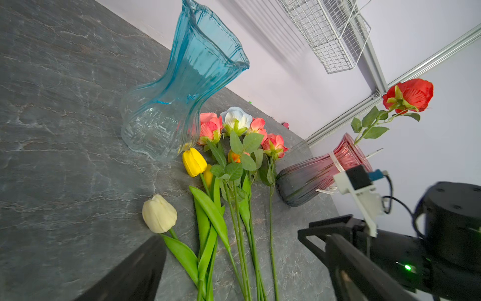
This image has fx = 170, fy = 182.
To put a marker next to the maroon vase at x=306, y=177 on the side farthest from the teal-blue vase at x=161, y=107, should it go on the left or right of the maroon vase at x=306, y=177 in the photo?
right

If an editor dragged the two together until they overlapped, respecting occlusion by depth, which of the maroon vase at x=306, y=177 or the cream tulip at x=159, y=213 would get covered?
the maroon vase

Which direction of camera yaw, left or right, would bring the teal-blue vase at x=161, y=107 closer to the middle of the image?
left

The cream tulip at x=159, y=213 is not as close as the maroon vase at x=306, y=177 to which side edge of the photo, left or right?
right

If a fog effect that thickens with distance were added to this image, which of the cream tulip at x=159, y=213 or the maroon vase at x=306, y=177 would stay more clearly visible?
the cream tulip

